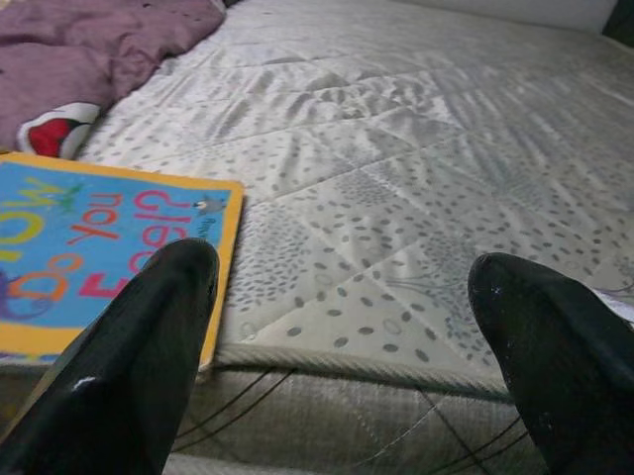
For the surface at (365,156) versus the surface at (573,121), the deeper object is the surface at (573,121).
The surface at (268,217) appears at a camera distance of 303 mm.
The depth of the surface at (523,261) is 90 mm.
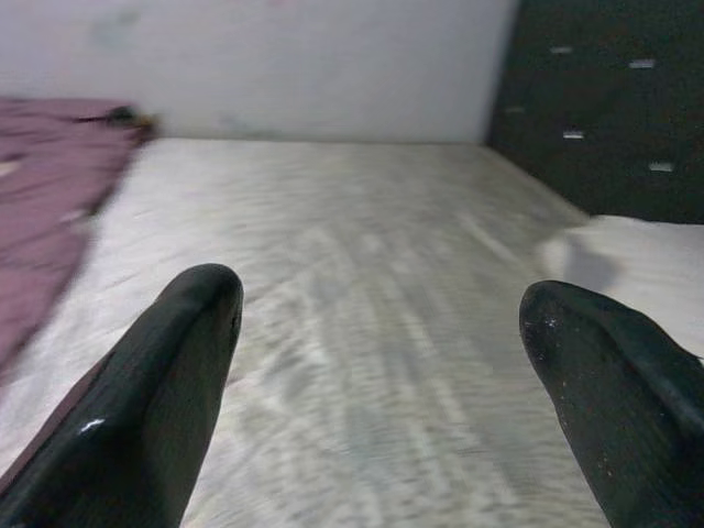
For the surface at (47,283) versus the surface at (32,168), the deeper object is the surface at (32,168).
The surface at (202,411) appears at a camera distance of 80 mm.
The depth of the surface at (646,292) is 552 mm.
